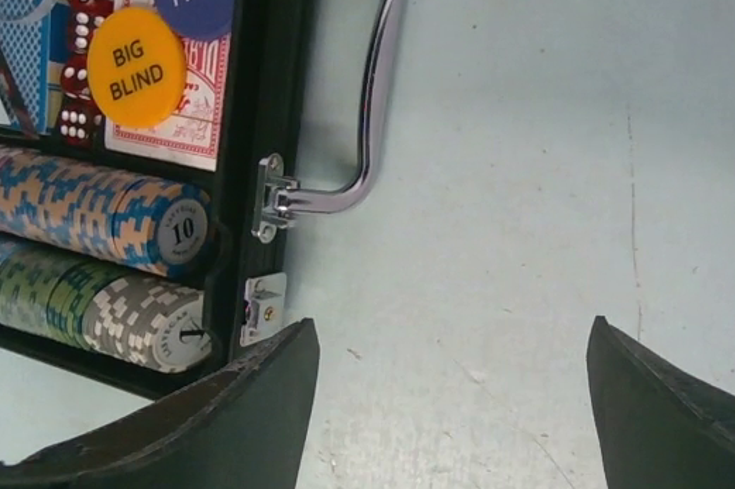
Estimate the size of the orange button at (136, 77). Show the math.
Physical size ~ 4.9 cm
Edges: (136, 7), (136, 128)
Size in pixels = 128 - 7 = 121 px
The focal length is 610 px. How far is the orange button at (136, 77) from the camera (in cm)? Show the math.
Depth = focal length * physical size / size in pixels = 610 * 4.9 / 121 = 24.7 cm
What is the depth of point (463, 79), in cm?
23.8
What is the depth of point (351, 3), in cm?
24.6
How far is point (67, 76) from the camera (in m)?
0.264
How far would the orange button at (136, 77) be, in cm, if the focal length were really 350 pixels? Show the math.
Depth = focal length * physical size / size in pixels = 350 * 4.9 / 121 = 14.2 cm
